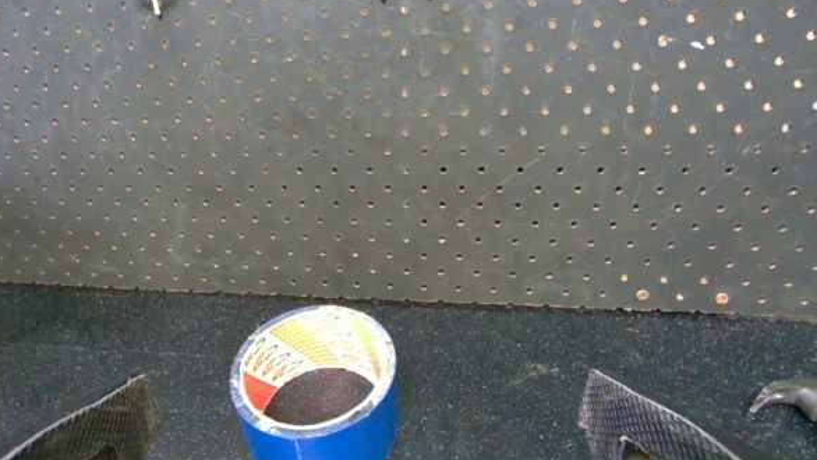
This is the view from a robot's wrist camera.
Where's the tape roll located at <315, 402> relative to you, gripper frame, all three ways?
34 mm left, 143 mm down, 122 mm forward
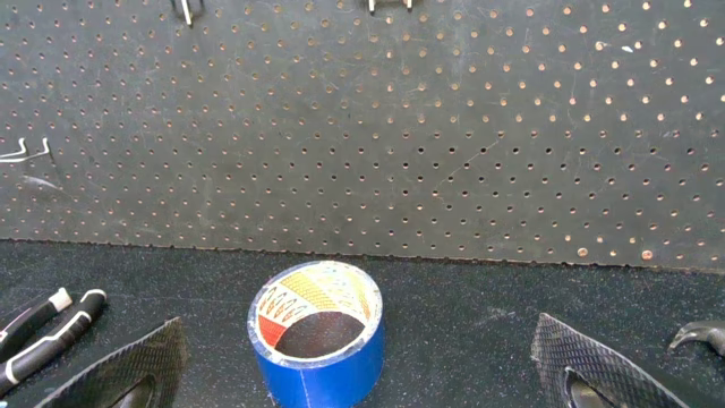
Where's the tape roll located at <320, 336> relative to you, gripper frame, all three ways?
33 mm left, 142 mm down, 125 mm forward
